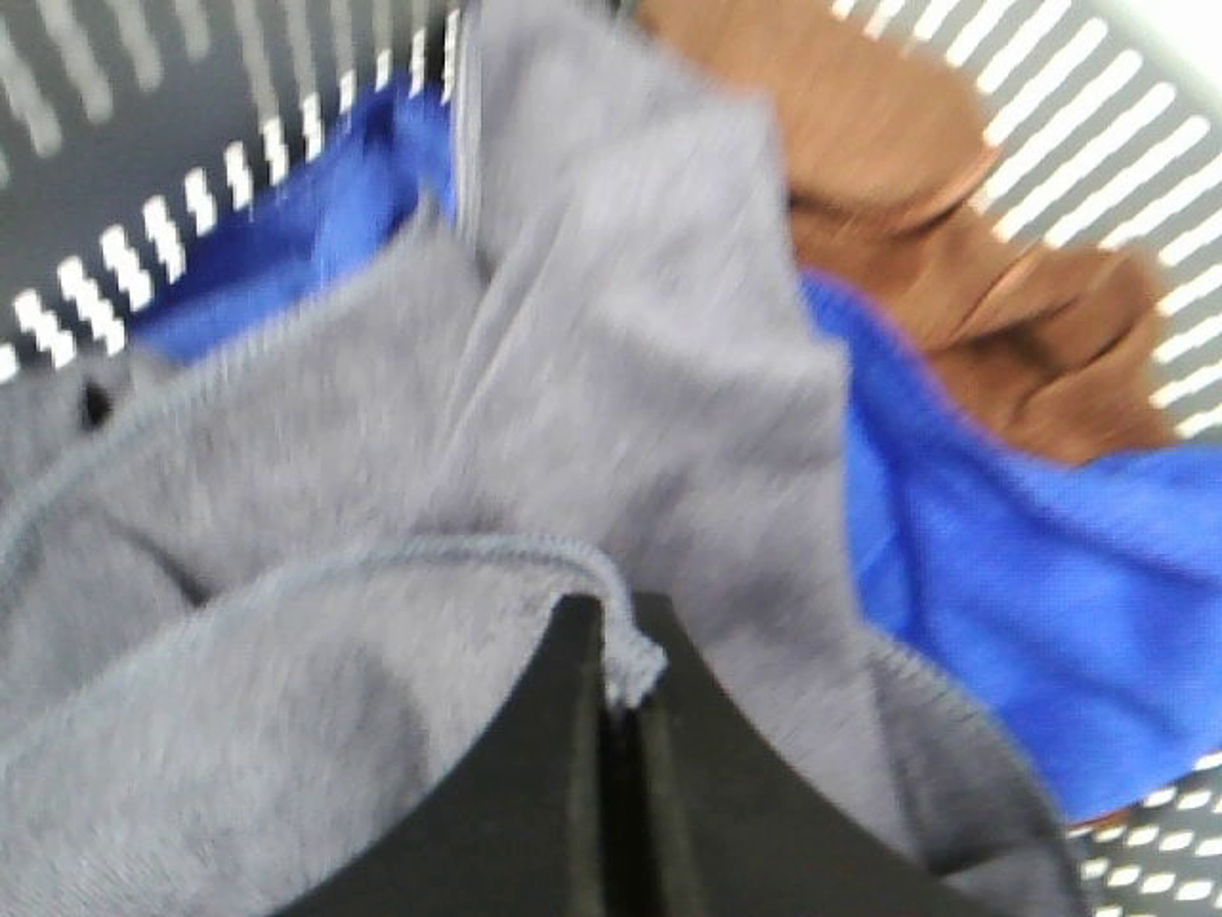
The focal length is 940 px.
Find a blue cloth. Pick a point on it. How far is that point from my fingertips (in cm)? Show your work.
Where the fingertips would meet: at (606, 664), depth ≈ 12.1 cm
Blue cloth: at (316, 228), depth ≈ 21.7 cm
Forward = object depth - fingertip depth = 21.7 - 12.1 = 9.6 cm
Right of the fingertips ≈ -6.7 cm
Down from the fingertips ≈ -7.5 cm
Straight-line distance = √(forward² + right² + down²) = √(9.6² + (-6.7)² + (-7.5)²) = 13.9 cm
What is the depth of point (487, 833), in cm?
6.9
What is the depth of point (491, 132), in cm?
21.3
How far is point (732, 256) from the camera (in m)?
0.20
